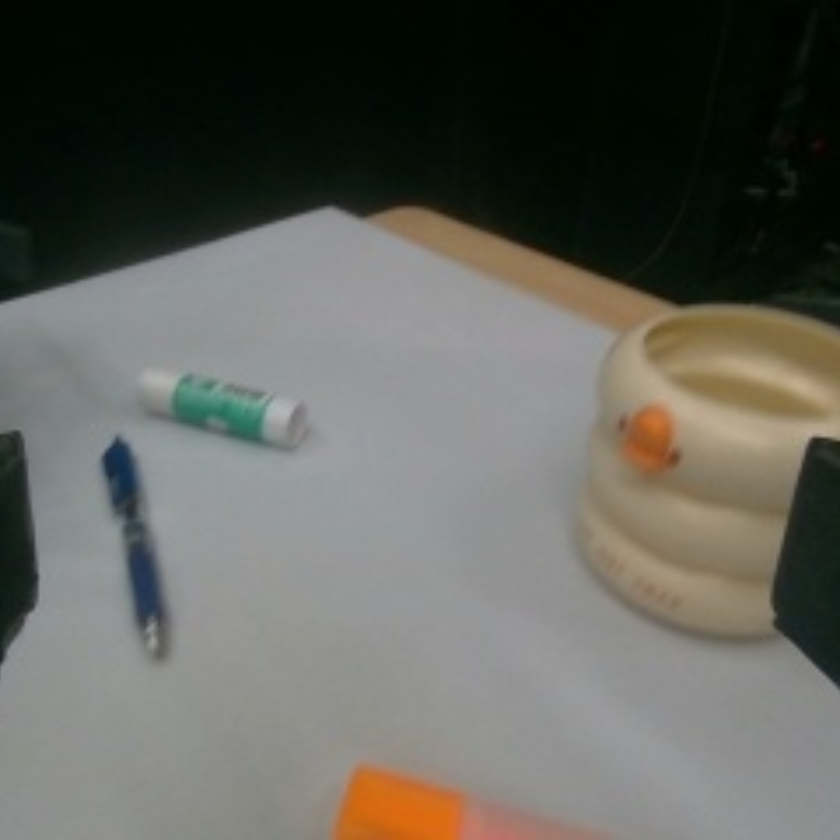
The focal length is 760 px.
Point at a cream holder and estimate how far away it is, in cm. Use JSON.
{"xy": [729, 379], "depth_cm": 31.1}
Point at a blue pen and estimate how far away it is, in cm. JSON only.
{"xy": [127, 498], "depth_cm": 36.3}
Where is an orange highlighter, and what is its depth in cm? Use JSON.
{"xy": [393, 806], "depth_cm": 22.8}
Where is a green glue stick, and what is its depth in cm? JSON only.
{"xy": [215, 404], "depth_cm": 40.5}
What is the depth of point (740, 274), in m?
1.723
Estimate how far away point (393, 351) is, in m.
0.484
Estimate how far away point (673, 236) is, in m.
1.489
